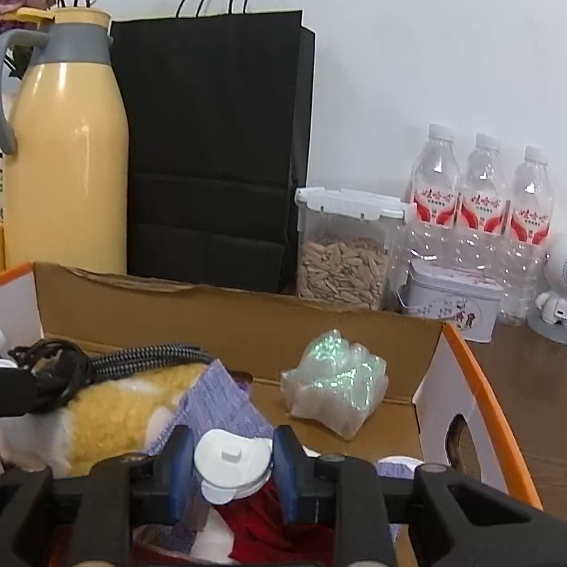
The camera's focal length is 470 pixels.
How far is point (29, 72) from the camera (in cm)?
39.4
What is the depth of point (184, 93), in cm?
49.1
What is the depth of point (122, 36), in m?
0.490
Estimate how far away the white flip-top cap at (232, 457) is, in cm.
14.2
